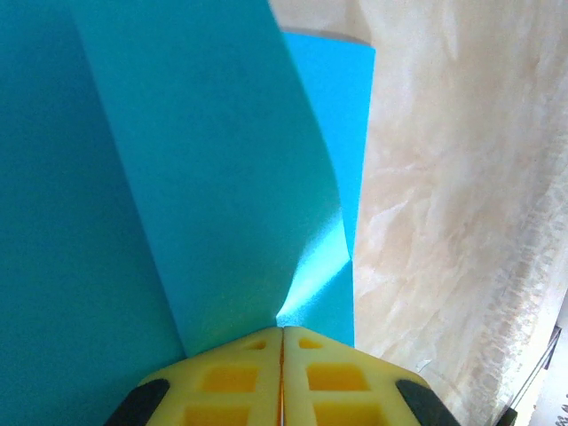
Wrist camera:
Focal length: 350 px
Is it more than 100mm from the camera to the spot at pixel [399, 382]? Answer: Nope.
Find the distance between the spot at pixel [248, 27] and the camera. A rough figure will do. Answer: About 62mm.
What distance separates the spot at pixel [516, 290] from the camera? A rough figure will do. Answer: About 272mm.
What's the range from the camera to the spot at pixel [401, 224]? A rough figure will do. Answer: About 121mm.
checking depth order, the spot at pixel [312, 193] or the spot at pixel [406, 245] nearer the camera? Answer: The spot at pixel [312, 193].
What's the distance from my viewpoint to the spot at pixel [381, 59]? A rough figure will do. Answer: About 90mm.
